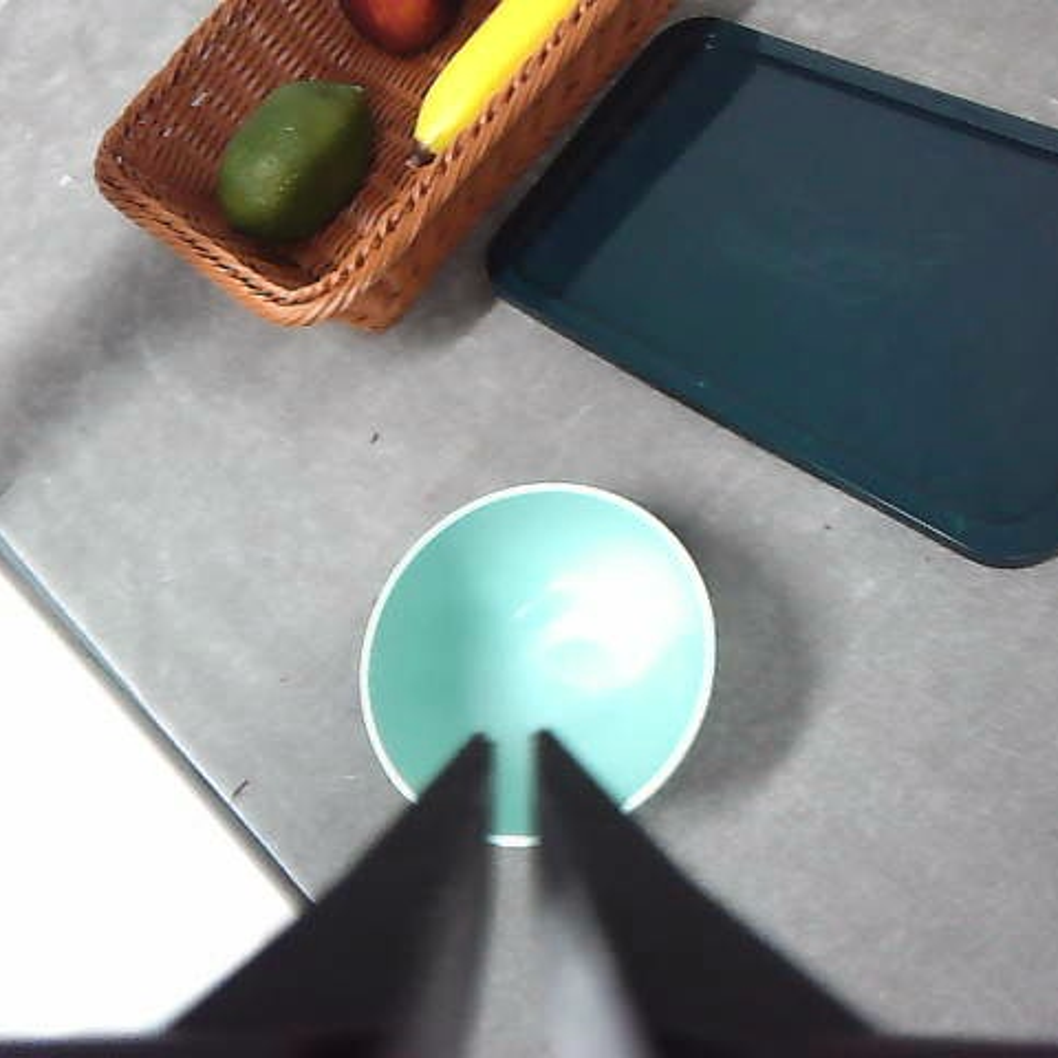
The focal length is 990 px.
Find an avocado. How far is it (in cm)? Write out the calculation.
Position in the image: (298, 159)
Opposite edges: (296, 82), (296, 239)
Apparent size = 239 - 82 = 157 px
Real size: about 7.4 cm
Depth = focal length * real size / apparent size = 990 * 7.4 / 157 = 46.7 cm
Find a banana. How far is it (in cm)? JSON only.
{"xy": [470, 89], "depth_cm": 42.9}
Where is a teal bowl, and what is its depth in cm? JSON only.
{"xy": [547, 611], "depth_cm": 38.2}
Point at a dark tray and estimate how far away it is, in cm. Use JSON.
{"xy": [924, 292], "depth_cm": 37.6}
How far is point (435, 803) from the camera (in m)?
0.101
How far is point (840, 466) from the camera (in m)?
0.359
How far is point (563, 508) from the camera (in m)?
0.344
